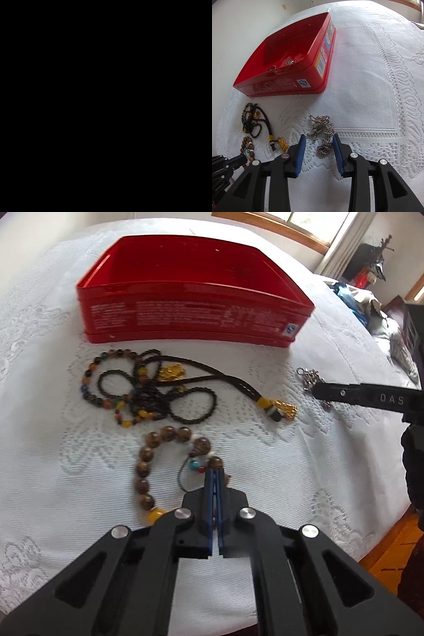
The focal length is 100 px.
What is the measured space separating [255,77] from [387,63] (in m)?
0.232

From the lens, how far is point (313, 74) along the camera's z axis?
12.4 centimetres

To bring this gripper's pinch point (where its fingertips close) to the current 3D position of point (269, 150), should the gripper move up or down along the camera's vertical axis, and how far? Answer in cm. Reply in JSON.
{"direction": "down", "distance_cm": 3.3}

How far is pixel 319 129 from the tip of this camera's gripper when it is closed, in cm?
1.3

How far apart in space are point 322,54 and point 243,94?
31.5 cm

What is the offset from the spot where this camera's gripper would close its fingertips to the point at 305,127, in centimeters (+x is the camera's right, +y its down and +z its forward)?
(-2.0, -1.2, 1.6)

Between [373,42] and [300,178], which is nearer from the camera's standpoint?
[300,178]

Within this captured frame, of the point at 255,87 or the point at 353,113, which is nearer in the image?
the point at 353,113

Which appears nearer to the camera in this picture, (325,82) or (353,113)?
(353,113)

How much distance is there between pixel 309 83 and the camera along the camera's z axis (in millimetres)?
138

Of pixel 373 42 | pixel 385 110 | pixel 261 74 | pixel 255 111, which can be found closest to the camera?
pixel 385 110

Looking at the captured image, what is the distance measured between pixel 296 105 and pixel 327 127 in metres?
0.068

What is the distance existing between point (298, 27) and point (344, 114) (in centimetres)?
29.8

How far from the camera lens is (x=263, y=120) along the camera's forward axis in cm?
17.5

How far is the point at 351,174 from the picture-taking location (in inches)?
2.36

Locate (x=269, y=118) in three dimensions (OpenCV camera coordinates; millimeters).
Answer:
(-93, 24, 179)

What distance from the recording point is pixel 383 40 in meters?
0.158

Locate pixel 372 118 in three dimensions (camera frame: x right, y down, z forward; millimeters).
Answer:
(69, 16, 113)

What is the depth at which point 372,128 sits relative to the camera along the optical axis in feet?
0.353

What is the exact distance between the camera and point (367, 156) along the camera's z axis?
97mm

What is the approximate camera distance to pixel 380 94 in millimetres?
120

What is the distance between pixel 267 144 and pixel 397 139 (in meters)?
0.202

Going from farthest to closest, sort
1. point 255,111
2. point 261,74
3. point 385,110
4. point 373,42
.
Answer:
1. point 255,111
2. point 373,42
3. point 261,74
4. point 385,110

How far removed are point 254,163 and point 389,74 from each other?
205 millimetres

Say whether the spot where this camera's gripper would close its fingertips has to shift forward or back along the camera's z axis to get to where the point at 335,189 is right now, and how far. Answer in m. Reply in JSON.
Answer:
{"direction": "back", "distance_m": 0.036}

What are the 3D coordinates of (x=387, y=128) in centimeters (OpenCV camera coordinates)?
(8.6, 2.6, 10.0)

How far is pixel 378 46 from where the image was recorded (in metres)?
0.155
